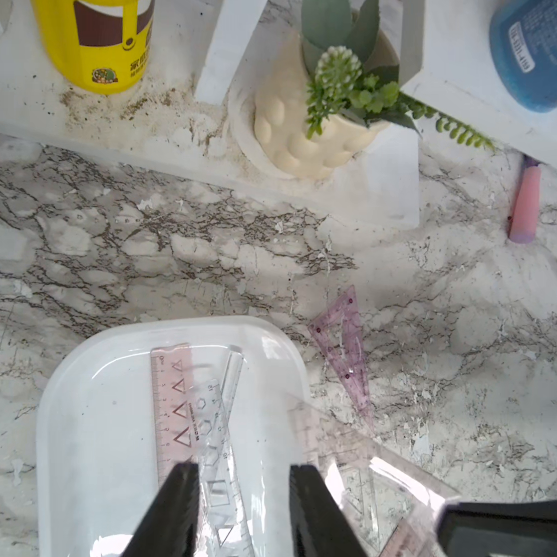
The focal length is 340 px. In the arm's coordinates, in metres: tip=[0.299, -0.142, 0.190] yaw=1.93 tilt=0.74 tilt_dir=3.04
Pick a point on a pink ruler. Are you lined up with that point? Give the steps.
Pink ruler: pixel (346, 359)
Where the gripper would land if lowered vertically: (155, 402)
Error right in the picture ~ 0.177 m
Error up in the picture ~ 0.028 m
Picture right, in the arm's axes = (cos(yaw), sin(yaw)) = (cos(1.93), sin(1.93)) = (-0.352, 0.936)
Picture up, in the arm's axes = (-sin(yaw), cos(yaw)) = (-0.936, -0.352)
Move = error right * picture right + error up * picture up = 0.177 * (-0.352, 0.936) + 0.028 * (-0.936, -0.352) = (-0.089, 0.156) m
Goal = tip + move = (0.299, -0.142) + (-0.089, 0.156) = (0.210, 0.014) m
Distance to move = sqrt((-0.089)**2 + 0.156**2) = 0.180 m
Lined up (within 0.02 m)? 0.180 >= 0.02, so no
